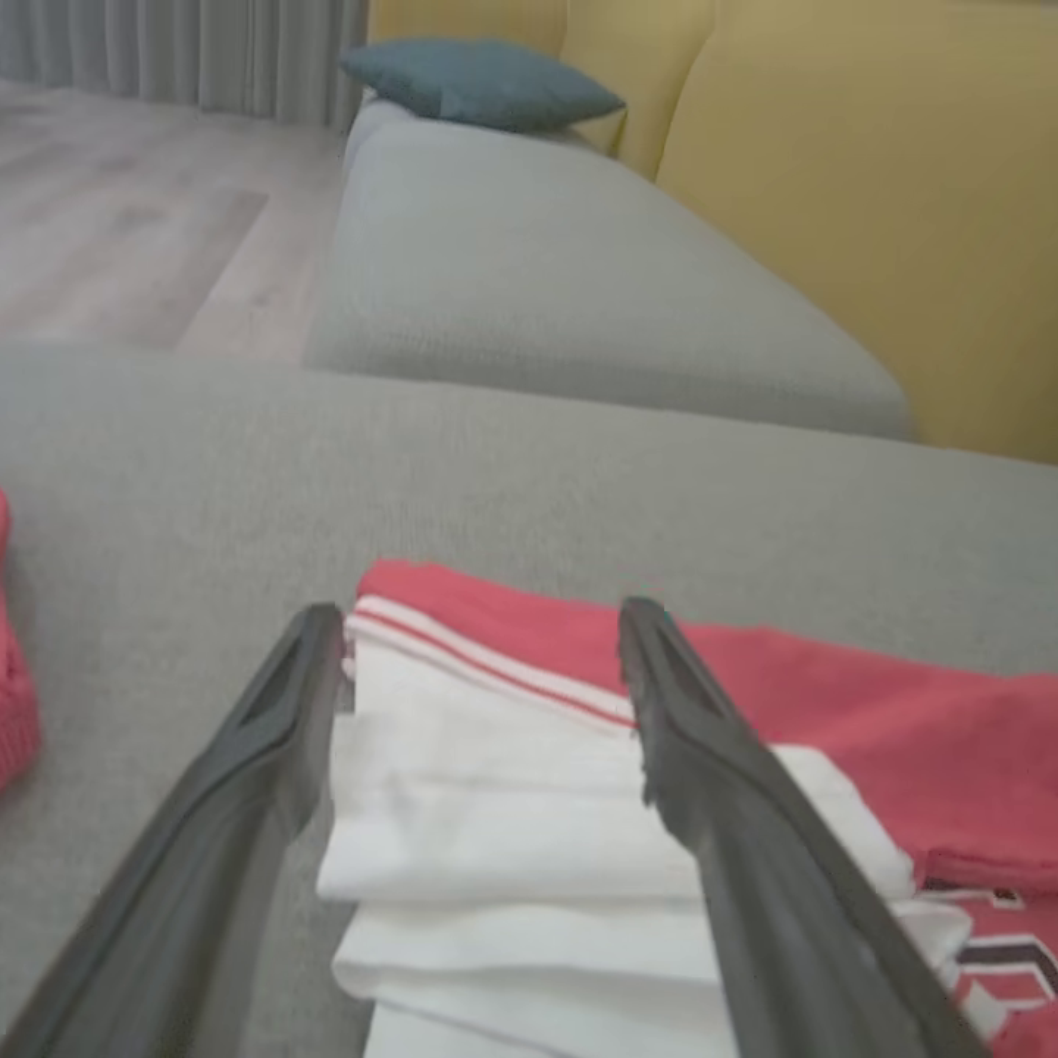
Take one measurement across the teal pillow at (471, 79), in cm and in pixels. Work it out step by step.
Physical size ≈ 64.7 cm
Edges: (341, 59), (623, 104)
Size in the image = √((623 − 341)² + (104 − 59)²) = 286 px
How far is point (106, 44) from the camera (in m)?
2.969
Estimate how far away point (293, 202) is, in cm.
210.6
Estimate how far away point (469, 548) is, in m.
0.276
